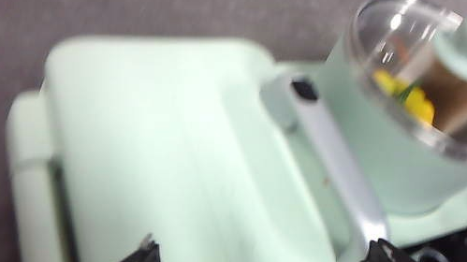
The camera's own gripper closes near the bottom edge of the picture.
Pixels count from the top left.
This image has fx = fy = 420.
Moving straight along its axis, the tool tip reaches the level of the grill cover seen at (176, 190) after twelve centimetres.
The side-to-side move that centers the gripper on the grill cover seen at (176, 190) is five centimetres to the left.
